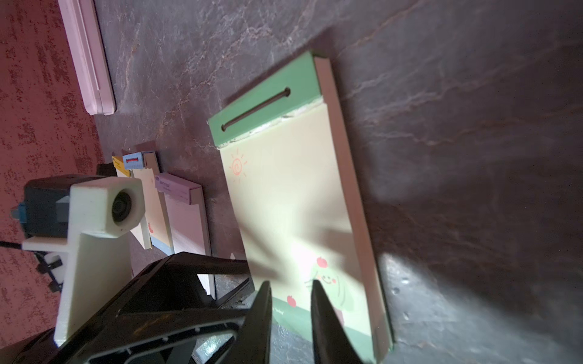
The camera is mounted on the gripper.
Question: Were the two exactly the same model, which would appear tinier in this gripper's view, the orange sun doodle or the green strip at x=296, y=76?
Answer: The orange sun doodle.

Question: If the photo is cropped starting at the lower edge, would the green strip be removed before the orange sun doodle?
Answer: No.

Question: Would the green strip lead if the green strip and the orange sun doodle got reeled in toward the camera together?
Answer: Yes.

